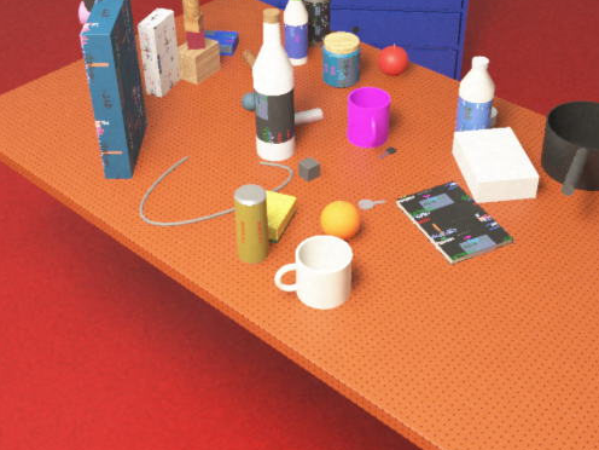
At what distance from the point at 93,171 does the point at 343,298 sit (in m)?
0.59

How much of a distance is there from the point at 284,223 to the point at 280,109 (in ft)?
0.79

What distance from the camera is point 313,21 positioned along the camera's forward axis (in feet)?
6.71

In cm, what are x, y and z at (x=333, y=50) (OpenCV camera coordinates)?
(7.4, -37.5, 188.5)

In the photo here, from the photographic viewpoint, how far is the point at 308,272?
4.534 feet

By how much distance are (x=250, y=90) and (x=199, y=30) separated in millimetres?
169

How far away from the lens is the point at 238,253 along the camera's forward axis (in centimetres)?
150.9

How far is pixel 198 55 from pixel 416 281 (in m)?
0.77

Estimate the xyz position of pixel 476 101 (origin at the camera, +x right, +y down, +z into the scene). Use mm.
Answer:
(340, -238, 1683)

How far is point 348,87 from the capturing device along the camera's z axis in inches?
76.61

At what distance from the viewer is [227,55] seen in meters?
2.06

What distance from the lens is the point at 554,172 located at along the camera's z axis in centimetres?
166.5

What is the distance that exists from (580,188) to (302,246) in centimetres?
57.6

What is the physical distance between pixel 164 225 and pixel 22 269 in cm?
130.6

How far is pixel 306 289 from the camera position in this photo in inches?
55.48

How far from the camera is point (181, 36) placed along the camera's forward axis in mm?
2138

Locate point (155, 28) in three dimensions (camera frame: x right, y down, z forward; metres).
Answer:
(-0.299, -0.406, 1.822)

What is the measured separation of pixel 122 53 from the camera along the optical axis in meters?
1.60
